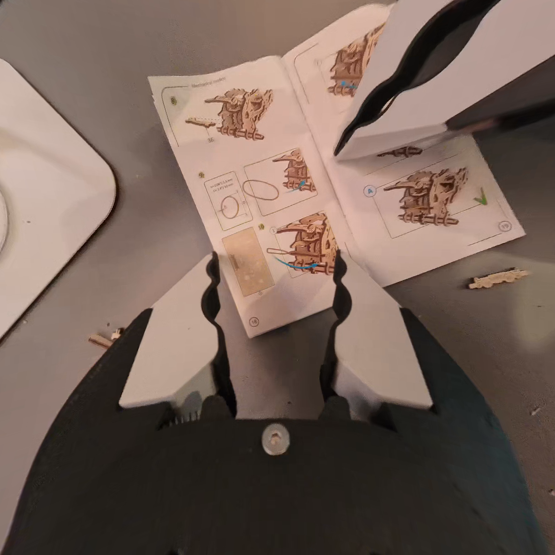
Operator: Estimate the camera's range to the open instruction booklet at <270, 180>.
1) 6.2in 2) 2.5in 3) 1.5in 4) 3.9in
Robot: 1) 6.2in
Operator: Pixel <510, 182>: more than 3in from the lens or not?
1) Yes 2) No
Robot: 1) Yes
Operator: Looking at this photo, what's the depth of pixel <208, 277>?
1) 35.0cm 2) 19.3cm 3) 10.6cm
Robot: 3) 10.6cm
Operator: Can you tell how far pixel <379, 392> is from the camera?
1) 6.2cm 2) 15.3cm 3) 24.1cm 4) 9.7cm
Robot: 1) 6.2cm
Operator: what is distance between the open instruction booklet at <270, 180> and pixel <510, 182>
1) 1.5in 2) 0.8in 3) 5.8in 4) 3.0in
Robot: 3) 5.8in
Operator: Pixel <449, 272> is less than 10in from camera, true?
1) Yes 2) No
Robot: 1) Yes
